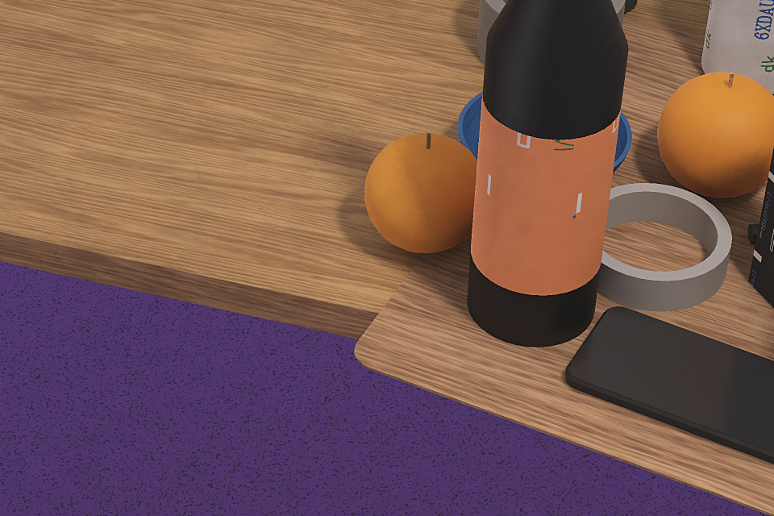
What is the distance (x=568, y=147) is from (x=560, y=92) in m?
0.037

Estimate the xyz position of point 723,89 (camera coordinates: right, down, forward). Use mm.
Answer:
(207, -103, 1272)

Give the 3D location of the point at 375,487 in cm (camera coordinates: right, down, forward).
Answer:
(-1.3, 25.4, 229.0)

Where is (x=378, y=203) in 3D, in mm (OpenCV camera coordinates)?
(-5, -32, 1226)

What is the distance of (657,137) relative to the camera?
130.1 cm

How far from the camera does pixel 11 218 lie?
1275mm

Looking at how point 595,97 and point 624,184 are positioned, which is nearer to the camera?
point 595,97

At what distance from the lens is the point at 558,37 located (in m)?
1.070

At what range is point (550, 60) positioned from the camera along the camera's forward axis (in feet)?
3.524

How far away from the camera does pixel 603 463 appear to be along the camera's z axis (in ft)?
7.644

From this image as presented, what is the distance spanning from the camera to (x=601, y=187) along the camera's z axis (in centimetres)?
113.9

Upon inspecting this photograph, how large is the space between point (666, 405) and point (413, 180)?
0.655ft

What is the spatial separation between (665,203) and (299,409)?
3.791ft

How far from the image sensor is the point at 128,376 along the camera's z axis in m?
2.413

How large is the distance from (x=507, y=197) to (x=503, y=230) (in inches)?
0.92

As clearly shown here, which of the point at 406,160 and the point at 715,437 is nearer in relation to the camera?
the point at 715,437

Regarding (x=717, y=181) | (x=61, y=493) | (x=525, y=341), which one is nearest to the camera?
(x=525, y=341)

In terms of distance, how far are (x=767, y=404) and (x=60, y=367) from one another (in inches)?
55.14

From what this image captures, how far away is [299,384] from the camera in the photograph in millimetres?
2412

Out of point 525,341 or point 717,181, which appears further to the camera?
point 717,181

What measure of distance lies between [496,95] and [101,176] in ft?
1.043

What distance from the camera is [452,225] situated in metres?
1.222

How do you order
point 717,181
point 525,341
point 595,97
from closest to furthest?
point 595,97 → point 525,341 → point 717,181
